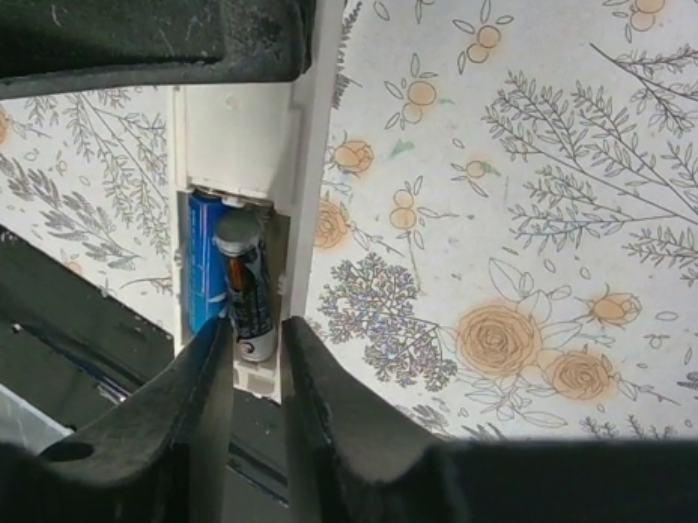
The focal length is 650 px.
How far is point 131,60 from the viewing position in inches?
4.08

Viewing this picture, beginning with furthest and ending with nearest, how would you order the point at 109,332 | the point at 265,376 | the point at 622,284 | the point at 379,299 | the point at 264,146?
the point at 109,332 → the point at 379,299 → the point at 622,284 → the point at 265,376 → the point at 264,146

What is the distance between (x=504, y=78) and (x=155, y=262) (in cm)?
21.4

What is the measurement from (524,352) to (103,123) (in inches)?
10.05

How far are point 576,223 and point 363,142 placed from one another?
10.4 cm

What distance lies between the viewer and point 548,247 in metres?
0.317

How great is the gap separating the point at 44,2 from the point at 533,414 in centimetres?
31.3

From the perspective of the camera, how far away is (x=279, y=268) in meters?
0.139

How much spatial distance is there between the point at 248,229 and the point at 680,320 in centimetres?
25.2

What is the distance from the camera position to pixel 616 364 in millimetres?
330

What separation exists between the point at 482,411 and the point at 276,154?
269mm

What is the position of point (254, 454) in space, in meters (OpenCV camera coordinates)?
(-0.060, 0.122, 0.407)

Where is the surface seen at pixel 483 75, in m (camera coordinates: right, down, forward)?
(0.058, -0.082, 0.295)

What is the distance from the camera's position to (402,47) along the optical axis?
0.299 m

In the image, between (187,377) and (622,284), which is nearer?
(187,377)

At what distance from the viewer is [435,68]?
299 mm

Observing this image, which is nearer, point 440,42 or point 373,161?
point 440,42

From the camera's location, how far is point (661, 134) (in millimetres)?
289

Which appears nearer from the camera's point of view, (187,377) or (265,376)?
(187,377)

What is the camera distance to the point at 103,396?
16.43 inches

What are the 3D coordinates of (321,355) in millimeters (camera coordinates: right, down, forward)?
(-5, 16, 114)

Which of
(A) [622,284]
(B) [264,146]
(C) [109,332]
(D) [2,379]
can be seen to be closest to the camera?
(B) [264,146]

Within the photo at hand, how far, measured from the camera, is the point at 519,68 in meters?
0.291
